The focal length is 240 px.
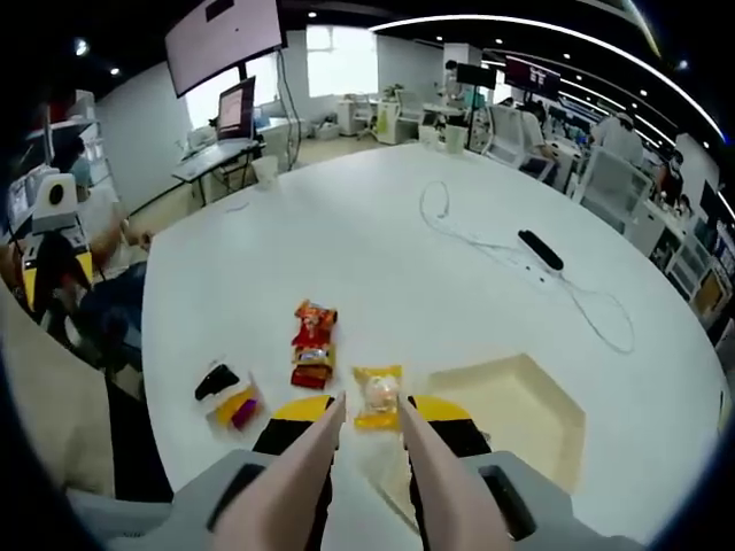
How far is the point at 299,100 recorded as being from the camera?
11.366 feet

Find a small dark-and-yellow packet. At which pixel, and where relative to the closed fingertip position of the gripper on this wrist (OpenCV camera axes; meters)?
(226, 396), offset (-0.148, 0.051, 0.054)

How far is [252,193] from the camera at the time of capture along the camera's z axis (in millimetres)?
581

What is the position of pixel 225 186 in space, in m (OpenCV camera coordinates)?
(-1.568, -1.046, 2.120)

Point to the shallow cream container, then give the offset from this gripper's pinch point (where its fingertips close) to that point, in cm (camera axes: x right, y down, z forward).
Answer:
(517, 408), offset (14.4, 7.7, 7.3)

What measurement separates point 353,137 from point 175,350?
4678mm

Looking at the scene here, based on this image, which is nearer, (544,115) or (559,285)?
(559,285)

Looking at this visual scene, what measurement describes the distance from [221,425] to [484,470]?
0.855ft

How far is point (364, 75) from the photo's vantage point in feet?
11.97

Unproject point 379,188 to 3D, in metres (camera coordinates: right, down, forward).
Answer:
(0.019, -0.229, 0.555)

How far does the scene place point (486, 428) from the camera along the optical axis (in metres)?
0.19

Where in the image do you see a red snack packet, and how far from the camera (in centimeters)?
(311, 359), 22.0 centimeters

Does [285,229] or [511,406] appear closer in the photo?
[511,406]

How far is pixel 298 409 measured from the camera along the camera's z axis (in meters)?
0.09

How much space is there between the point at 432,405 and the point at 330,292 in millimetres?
251

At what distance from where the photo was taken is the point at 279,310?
0.30 meters

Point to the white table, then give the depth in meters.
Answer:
[379,265], 0.360 meters

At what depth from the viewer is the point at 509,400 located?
0.21m

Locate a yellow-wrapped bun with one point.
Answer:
[377,396]

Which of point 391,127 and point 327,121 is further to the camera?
point 327,121

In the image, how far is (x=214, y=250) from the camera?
1.317 feet

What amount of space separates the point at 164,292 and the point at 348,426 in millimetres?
396
